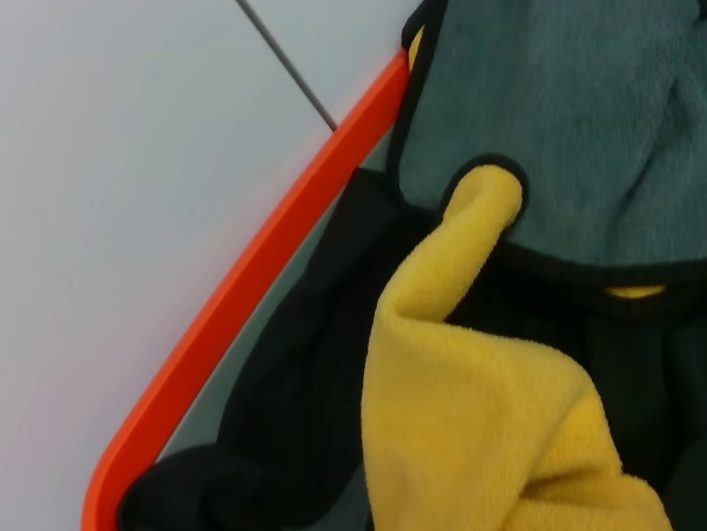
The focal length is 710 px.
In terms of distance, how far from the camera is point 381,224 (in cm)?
36.1

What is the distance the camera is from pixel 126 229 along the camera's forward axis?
31.9cm

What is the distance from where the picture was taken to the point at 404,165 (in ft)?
1.23

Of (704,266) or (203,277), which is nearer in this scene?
(704,266)

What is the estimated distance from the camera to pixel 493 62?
0.35 m

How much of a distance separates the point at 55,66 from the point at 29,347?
4.64 inches

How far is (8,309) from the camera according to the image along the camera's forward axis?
11.66 inches

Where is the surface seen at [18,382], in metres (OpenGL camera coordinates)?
(-0.144, -0.050, -0.307)

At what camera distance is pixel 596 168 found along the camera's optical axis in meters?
0.30

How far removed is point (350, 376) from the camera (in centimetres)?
36.6

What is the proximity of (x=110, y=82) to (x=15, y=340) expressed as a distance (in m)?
0.12

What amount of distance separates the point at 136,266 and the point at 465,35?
0.20 metres

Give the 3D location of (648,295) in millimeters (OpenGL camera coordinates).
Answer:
(115, -12, -283)

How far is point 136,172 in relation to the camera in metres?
0.31

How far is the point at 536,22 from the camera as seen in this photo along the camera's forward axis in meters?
0.33

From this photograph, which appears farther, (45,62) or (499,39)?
(499,39)

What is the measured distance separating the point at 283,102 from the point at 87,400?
168mm

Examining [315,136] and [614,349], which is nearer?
[614,349]

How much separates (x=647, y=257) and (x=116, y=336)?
0.23 metres

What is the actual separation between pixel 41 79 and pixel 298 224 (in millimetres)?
140

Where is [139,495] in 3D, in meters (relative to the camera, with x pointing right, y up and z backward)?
(-0.098, -0.105, -0.328)
